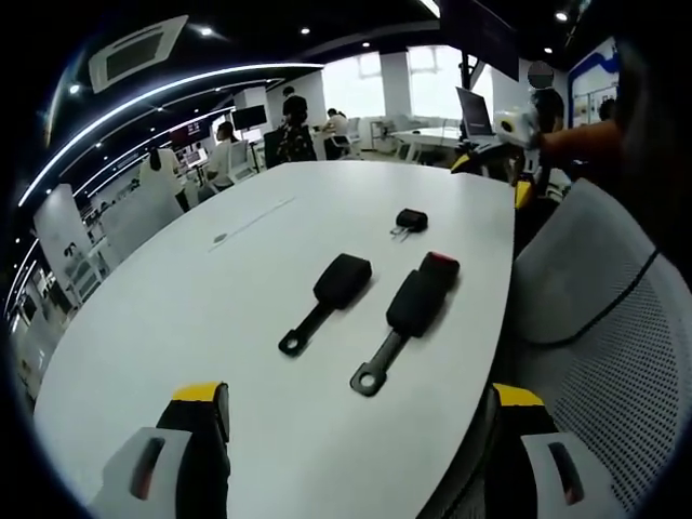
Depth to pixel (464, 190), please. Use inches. about 21.6 in
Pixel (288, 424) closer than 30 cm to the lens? yep
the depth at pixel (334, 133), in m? about 3.582 m
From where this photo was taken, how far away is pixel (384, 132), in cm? about 372.3 cm
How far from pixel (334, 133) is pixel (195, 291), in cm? about 415.2 cm
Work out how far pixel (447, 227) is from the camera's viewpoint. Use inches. about 16.0 in
